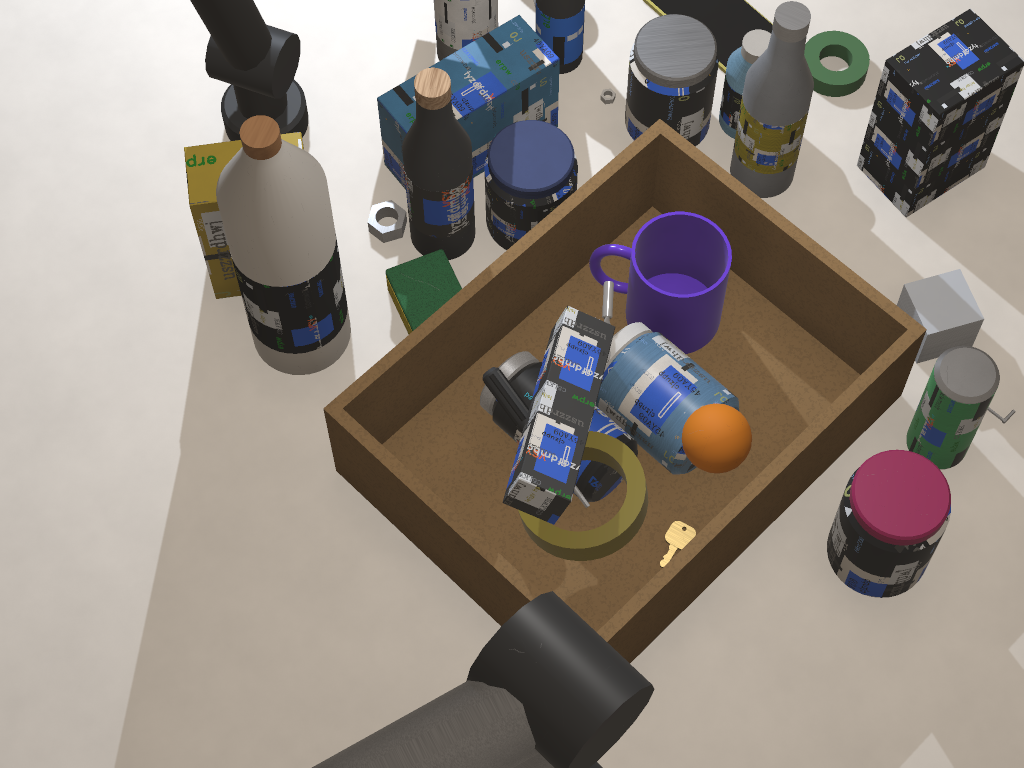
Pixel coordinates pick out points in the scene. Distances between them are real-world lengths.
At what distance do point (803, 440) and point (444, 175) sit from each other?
0.379 m

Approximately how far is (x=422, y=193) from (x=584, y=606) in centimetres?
38.2

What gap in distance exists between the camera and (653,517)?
1.628 meters

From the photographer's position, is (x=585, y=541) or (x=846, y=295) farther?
(x=846, y=295)

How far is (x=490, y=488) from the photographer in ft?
5.383

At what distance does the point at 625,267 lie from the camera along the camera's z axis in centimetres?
174.2

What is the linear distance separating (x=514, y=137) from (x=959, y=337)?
42.8cm

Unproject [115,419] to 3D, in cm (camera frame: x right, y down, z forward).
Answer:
(-34.8, 3.1, 167.6)

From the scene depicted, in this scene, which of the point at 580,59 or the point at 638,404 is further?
the point at 580,59

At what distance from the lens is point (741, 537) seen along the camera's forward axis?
157.1 centimetres

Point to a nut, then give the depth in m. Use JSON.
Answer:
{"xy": [384, 212], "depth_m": 1.764}

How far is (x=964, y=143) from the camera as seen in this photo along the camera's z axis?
1711 millimetres

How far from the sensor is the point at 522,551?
5.295 ft

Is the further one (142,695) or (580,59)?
(580,59)

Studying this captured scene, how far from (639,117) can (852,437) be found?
36.1 centimetres

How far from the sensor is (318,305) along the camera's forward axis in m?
1.604

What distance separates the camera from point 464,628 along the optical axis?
1.586m

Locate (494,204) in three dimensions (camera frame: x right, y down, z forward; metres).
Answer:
(-0.016, -0.159, 1.696)
